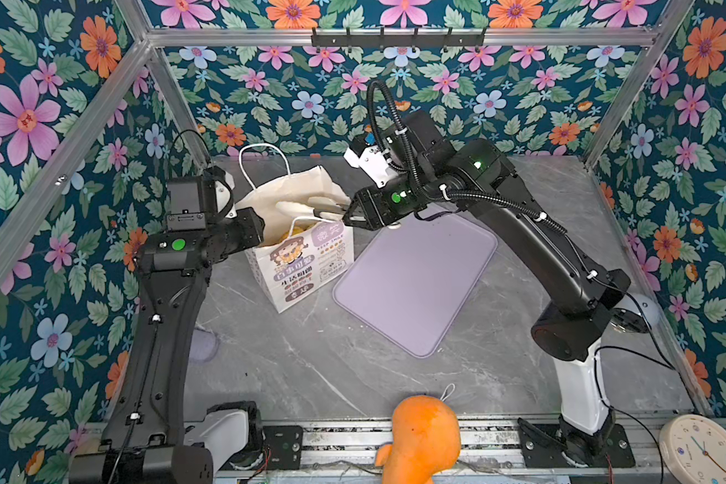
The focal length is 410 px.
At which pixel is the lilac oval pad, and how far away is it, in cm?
(205, 344), 85.9 cm
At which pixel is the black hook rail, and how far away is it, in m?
(349, 40), 0.936 m
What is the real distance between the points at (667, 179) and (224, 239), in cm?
98.0
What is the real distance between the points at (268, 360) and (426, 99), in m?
0.762
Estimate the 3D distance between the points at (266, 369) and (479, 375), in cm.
44.7
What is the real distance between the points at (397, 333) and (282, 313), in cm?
26.5
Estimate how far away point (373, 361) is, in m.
0.865
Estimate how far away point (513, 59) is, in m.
1.020
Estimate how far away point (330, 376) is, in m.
0.848
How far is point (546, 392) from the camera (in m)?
0.822
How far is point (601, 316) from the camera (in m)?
0.465
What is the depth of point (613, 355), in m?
0.864
